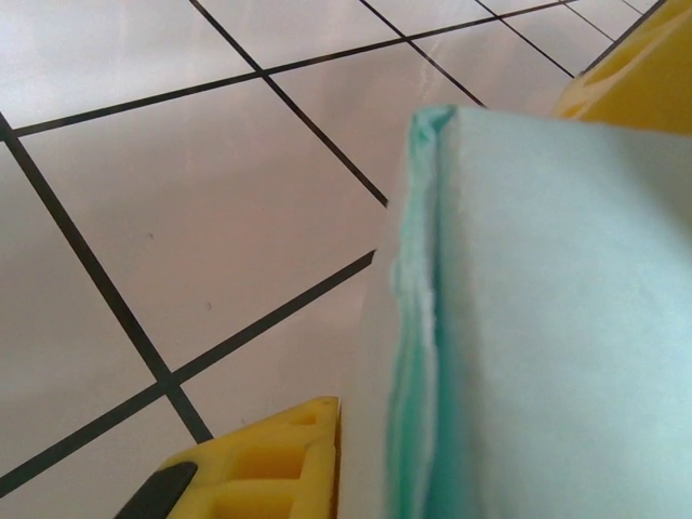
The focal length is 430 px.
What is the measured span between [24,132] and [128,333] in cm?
8.2

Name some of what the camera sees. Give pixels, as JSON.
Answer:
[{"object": "doubled card wall", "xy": [433, 324]}]

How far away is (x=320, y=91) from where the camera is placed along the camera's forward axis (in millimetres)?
196

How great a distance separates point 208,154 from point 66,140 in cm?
4.6

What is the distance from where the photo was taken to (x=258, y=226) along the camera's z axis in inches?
5.75

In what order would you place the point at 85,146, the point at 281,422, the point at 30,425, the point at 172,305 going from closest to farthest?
1. the point at 281,422
2. the point at 30,425
3. the point at 172,305
4. the point at 85,146

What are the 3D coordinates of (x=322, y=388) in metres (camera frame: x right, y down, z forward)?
(-0.006, 0.036, 0.122)

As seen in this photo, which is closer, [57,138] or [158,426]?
[158,426]

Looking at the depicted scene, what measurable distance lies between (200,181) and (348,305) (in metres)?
0.068

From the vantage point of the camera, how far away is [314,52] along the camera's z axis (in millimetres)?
211

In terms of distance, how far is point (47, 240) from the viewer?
12.3cm

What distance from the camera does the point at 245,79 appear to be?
186 millimetres

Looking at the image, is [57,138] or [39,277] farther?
[57,138]

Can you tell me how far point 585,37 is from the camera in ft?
1.066

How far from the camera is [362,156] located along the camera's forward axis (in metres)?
0.180

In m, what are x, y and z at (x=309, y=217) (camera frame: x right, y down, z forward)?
(-0.012, -0.016, 0.154)

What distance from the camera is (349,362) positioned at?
12.9 centimetres

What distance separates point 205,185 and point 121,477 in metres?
0.092
